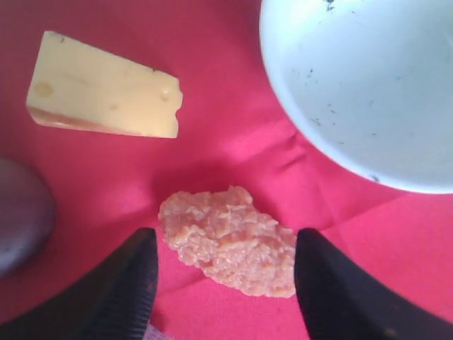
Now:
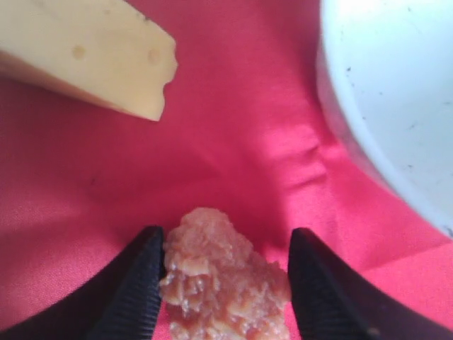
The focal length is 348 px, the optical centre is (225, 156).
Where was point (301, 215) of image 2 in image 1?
[291, 186]
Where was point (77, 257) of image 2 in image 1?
hidden
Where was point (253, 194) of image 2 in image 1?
[252, 177]
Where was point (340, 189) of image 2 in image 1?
[318, 162]
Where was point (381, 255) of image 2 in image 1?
[359, 207]
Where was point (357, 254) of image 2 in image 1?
[340, 209]
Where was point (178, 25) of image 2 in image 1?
[179, 66]
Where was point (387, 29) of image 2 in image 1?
[337, 33]
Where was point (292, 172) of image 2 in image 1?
[279, 156]
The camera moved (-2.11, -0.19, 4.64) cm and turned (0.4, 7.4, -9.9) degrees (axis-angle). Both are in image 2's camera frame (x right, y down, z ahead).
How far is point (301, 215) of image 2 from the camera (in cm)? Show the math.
Match in image 1: (291, 186)
Lens distortion: small
Corrected for the turn = (291, 186) rotated by (-0.4, -7.4, 9.9) degrees = (239, 195)
Disparity in x = 239 - 301 = -62 px
Pixels from centre = 239 - 225 = 14 px
Depth = (focal length * move right - pixels from centre * move ahead) / disparity = (348 * (-2.11) - 14 * 4.64) / (-62) = (-734.28 - 64.96) / (-62) = -799.24 / (-62) = 12.9 cm
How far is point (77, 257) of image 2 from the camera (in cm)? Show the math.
Match in image 1: hidden, so can't triangulate
Depth ≈ 11.5 cm
